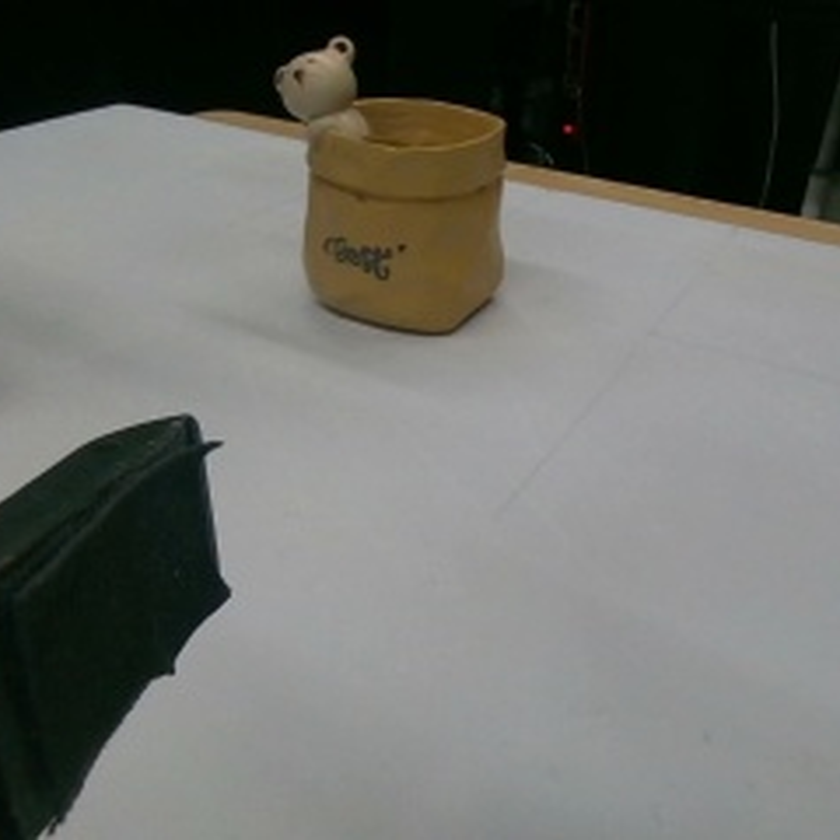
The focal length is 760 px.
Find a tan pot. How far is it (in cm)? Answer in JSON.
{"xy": [404, 260], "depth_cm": 29.3}
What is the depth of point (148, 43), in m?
1.237
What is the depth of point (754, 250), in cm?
40.3
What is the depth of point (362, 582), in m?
0.201
